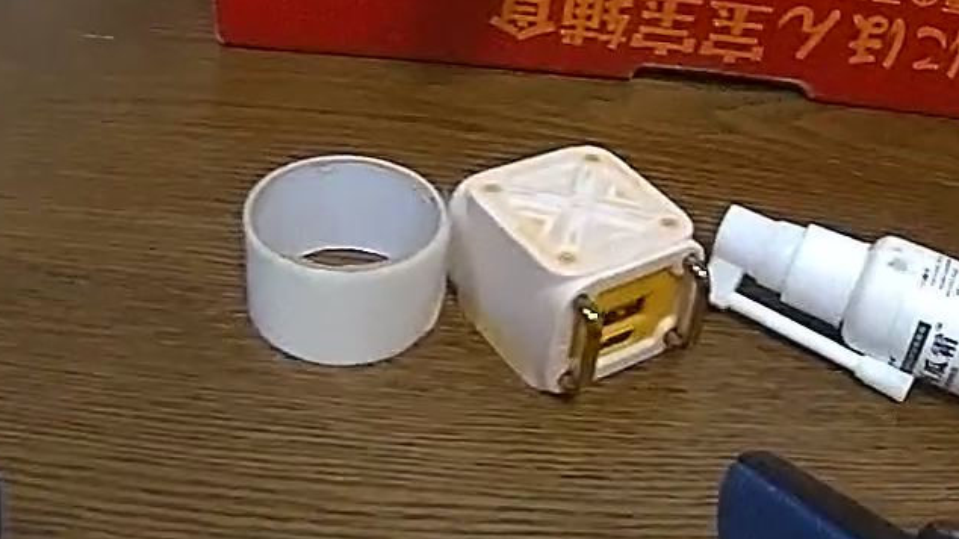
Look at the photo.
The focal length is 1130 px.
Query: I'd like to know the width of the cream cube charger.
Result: 5.2 centimeters
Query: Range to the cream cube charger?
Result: 22.1 centimeters
